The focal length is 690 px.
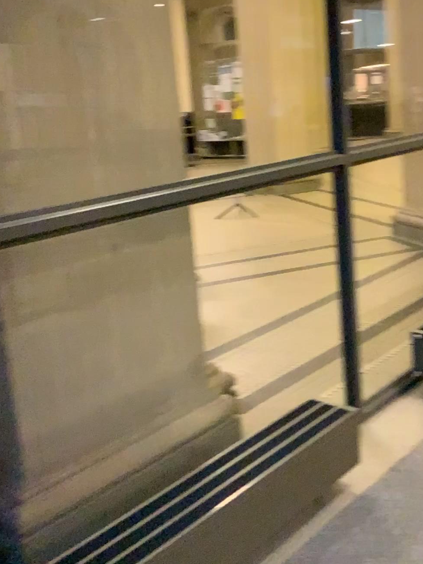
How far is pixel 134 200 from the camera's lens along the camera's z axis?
2.00 meters

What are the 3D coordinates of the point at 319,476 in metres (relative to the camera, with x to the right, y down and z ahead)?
(0.39, 0.70, 2.53)

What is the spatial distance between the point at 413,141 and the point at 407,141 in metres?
0.05

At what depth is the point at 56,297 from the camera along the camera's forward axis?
7.69 ft

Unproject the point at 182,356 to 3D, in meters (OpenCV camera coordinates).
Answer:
(-0.11, 0.30, 2.83)

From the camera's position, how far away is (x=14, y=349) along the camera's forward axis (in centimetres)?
227

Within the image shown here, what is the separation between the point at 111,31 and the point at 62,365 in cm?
117

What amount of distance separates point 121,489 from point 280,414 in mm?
927

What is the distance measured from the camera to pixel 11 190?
2.15m

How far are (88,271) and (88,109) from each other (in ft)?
1.84

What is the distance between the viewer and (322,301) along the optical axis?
4.73 meters

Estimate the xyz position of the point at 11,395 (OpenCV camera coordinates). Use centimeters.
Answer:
(-65, 36, 227)

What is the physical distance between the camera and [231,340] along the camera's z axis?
4.05 meters

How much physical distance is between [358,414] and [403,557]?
3.06ft

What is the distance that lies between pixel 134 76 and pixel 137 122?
164 millimetres

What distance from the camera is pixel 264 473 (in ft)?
7.13

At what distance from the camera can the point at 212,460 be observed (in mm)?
2252

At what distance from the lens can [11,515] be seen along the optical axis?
88.5 inches
